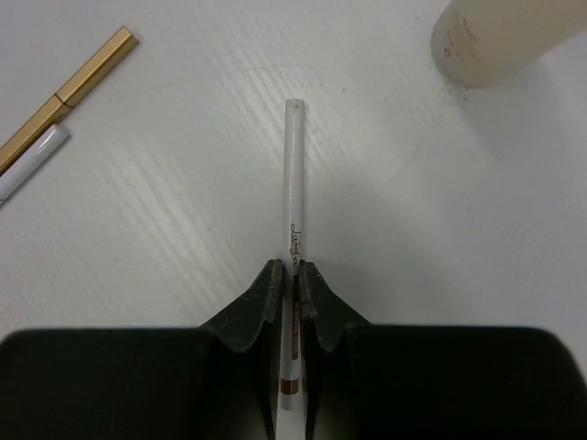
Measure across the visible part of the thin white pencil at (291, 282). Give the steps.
Real size ≈ 12.9 cm
Endpoints: (289, 409), (295, 99)
Size in pixels = √((295 - 289)² + (409 - 99)²) = 310 px
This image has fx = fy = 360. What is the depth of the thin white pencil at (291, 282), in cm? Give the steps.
Depth = focal length · real size / size in pixels = 360 · 12.9 / 310 = 15.0 cm
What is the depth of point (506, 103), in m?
0.144
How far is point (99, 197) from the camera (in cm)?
15.1
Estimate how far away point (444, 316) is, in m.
0.149
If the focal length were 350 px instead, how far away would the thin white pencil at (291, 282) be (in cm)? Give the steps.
Depth = focal length · real size / size in pixels = 350 · 12.9 / 310 = 14.6 cm
